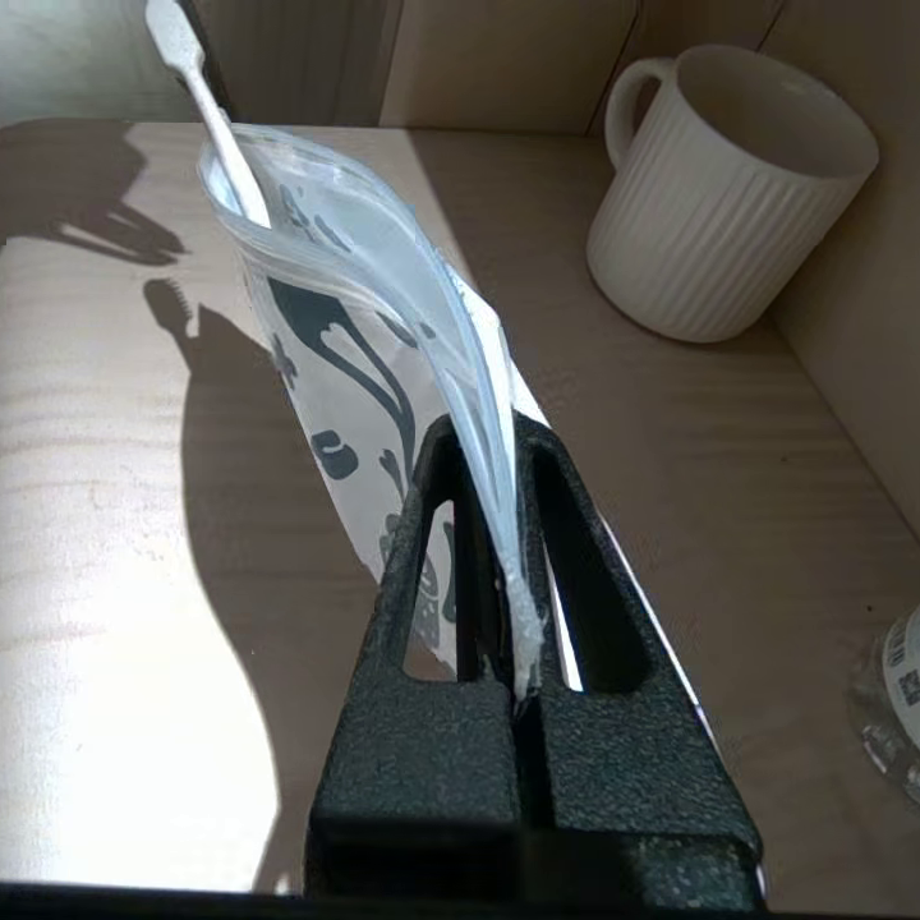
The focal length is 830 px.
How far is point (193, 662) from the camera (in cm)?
24.7
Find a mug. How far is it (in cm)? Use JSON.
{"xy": [748, 157], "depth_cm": 30.5}
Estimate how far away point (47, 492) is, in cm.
27.0
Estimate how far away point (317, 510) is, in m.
0.287
